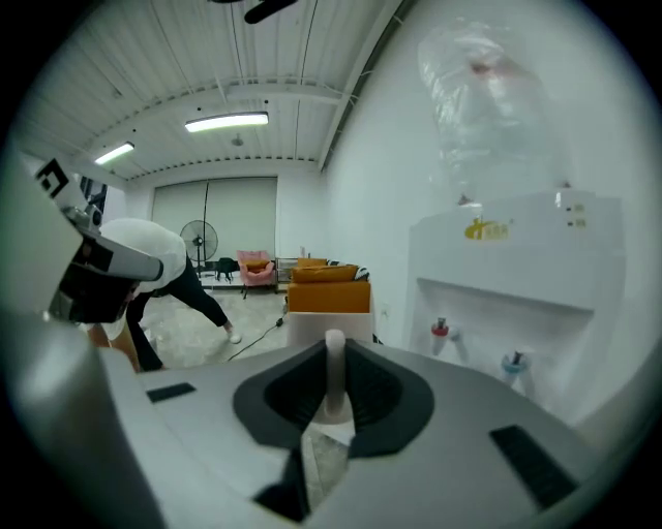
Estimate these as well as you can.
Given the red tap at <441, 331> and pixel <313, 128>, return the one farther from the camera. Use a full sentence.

In terms of distance to the camera, between the red tap at <441, 331> and pixel <313, 128> the larger belongs to pixel <313, 128>.

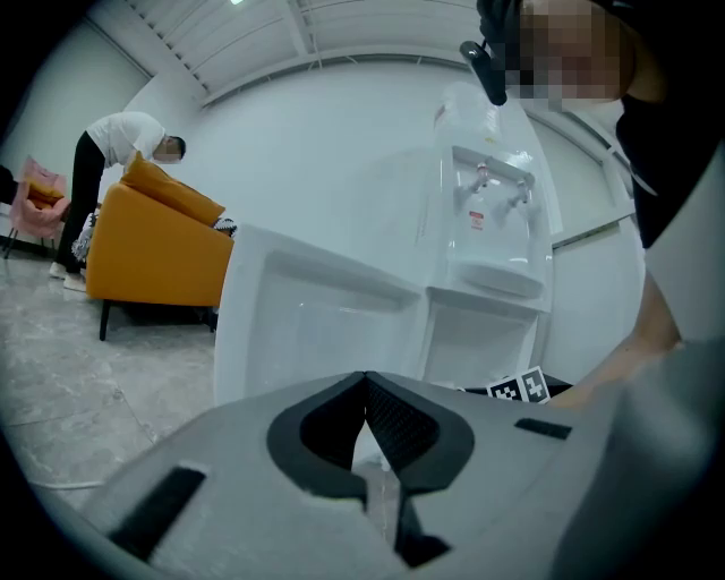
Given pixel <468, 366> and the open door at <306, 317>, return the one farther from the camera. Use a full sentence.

In terms of distance to the camera, between pixel <468, 366> and the open door at <306, 317> the larger belongs to pixel <468, 366>.

